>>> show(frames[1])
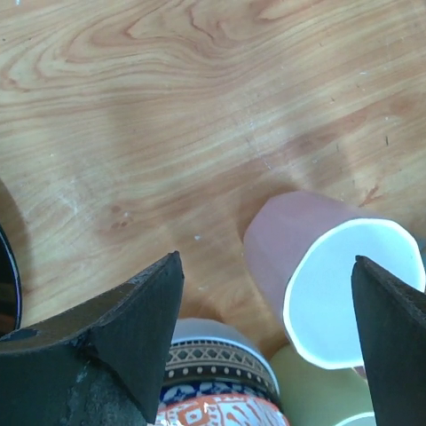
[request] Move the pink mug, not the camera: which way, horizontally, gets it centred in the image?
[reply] left
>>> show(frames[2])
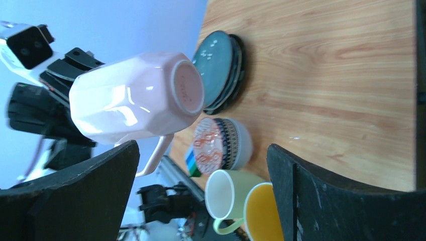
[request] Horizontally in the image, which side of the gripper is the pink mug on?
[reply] left
